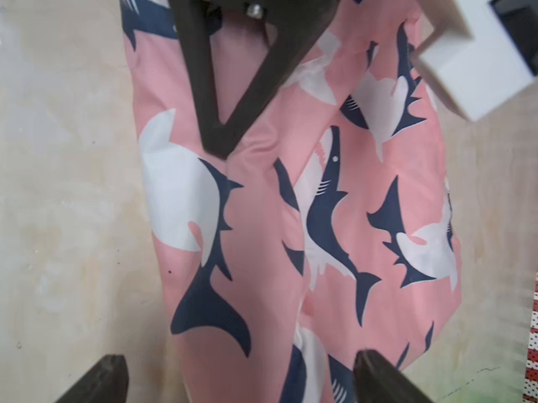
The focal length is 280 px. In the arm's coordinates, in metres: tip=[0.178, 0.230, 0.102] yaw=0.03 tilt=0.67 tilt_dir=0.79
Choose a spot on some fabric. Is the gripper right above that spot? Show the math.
Fabric: pixel (252, 238)
Spot straight below the gripper: (184, 322)
Gap right in the image ~ 0.032 m
Gap up in the image ~ 0.039 m
Image right, in the arm's axes = (cos(yaw), sin(yaw)) = (cos(0.03), sin(0.03)) = (1.000, 0.030)
Image up, in the arm's axes = (-sin(yaw), cos(yaw)) = (-0.030, 1.000)
Move = gap right * image right + gap up * image up = 0.032 * (1.000, 0.030) + 0.039 * (-0.030, 1.000) = (0.031, 0.040) m
New position = tip + move = (0.178, 0.230) + (0.031, 0.040) = (0.209, 0.270) m
Distance to move = sqrt(0.031**2 + 0.040**2) = 0.051 m
Lined up (within 0.02 m)? 0.051 >= 0.02, so no
